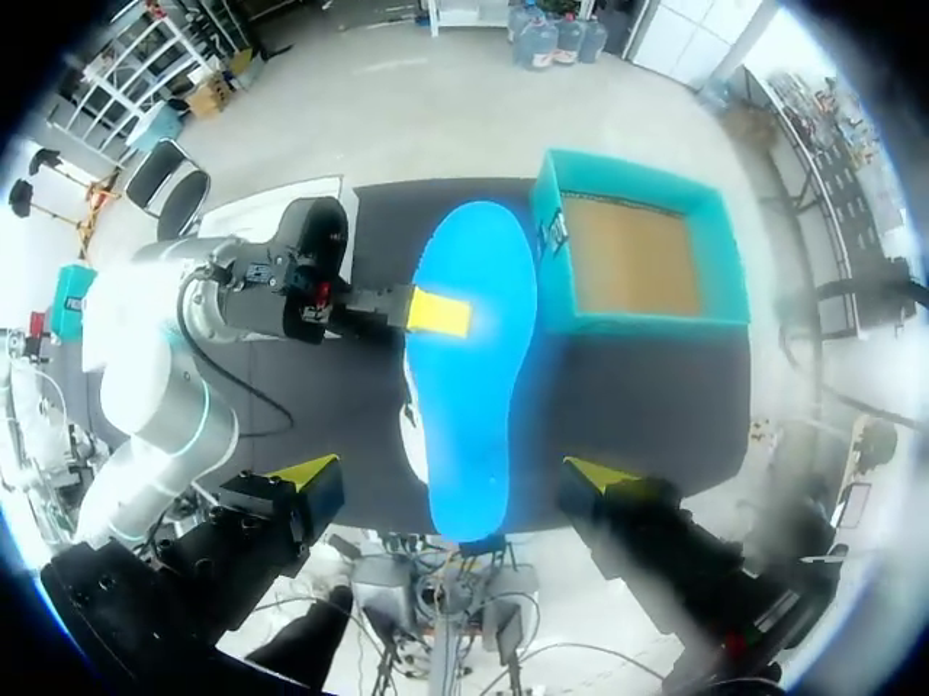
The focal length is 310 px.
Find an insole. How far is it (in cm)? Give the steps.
Location: (475, 261)
Opposite edges: (408, 364), (516, 377)
Apparent span = sqrt((516 - 408)**2 + (377 - 364)**2) = 109 px
Physical span ~ 7.2 cm
Depth = focal length * physical span / apparent span = 310 * 7.2 / 109 = 20.5 cm
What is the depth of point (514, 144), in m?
1.36
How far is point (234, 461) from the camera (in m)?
0.53
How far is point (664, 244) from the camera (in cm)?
53.2
